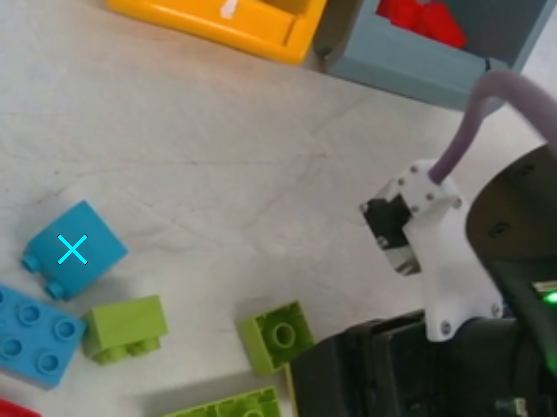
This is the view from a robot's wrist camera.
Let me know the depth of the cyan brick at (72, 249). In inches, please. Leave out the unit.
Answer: 10.3
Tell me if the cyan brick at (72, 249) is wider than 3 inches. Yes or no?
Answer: no
